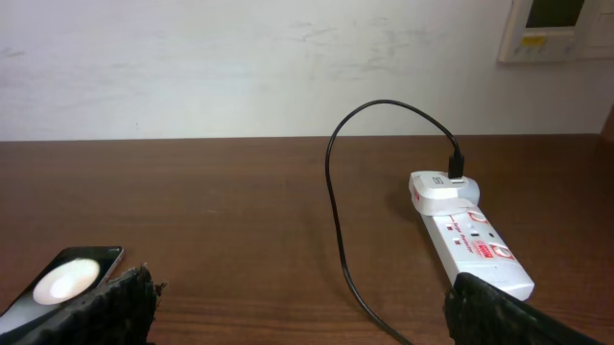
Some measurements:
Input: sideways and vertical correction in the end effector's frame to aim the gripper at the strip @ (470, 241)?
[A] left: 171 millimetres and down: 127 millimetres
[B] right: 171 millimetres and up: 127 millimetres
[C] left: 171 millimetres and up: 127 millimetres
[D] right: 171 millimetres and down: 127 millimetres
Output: [D] right: 171 millimetres and down: 127 millimetres
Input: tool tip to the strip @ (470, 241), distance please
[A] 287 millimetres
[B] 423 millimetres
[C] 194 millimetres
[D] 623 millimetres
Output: [A] 287 millimetres
